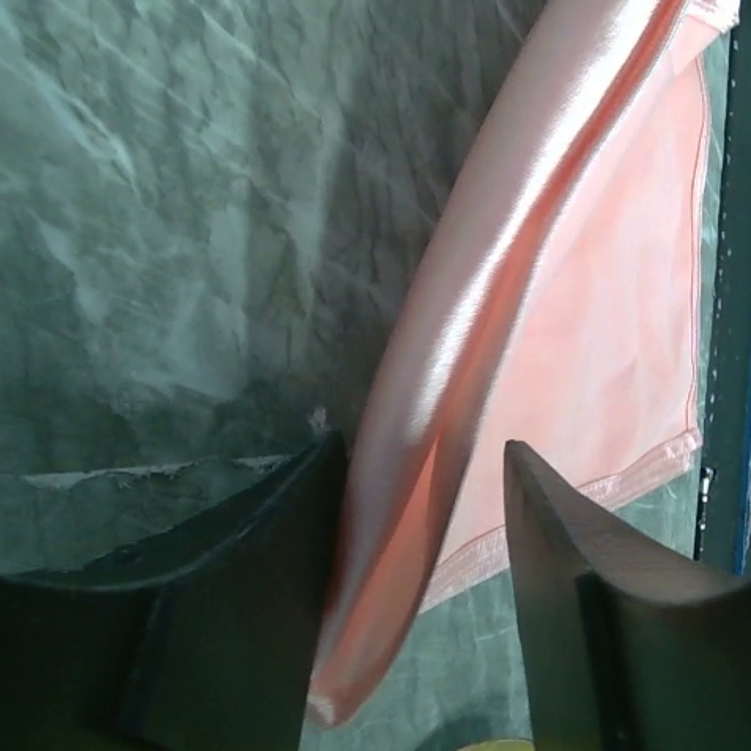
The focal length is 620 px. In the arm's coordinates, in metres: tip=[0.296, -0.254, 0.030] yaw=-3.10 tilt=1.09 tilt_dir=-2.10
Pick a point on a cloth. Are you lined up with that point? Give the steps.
Cloth: at (545, 331)
Going straight down, the gripper lands at: (422, 454)
Error right in the picture ≈ 0.076 m
Error up in the picture ≈ 0.034 m
Picture right, in the arm's axes = (cos(yaw), sin(yaw)) = (cos(-3.10), sin(-3.10)) = (-0.999, -0.042)
Picture up, in the arm's axes = (-sin(yaw), cos(yaw)) = (0.042, -0.999)
Move = error right × picture right + error up × picture up = 0.076 × (-0.999, -0.042) + 0.034 × (0.042, -0.999) = (-0.074, -0.037) m
Target = tip + move = (0.296, -0.254) + (-0.074, -0.037) = (0.222, -0.291) m
Distance to move = √((-0.074)² + (-0.037)²) = 0.083 m
Lined up (within 0.02 m)? 0.083 ≥ 0.02, so no
